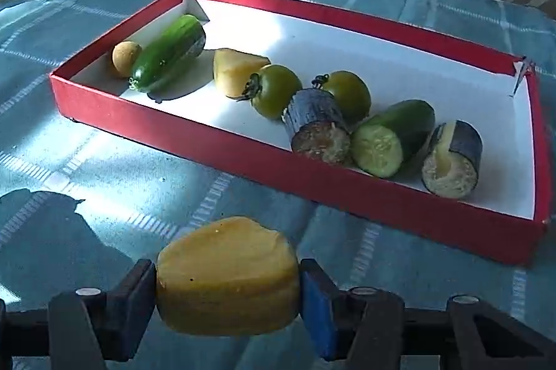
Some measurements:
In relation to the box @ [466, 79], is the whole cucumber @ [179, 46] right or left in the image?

Left

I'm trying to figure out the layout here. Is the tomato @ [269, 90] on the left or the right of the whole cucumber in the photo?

Right

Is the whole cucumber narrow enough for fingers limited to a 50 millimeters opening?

Yes

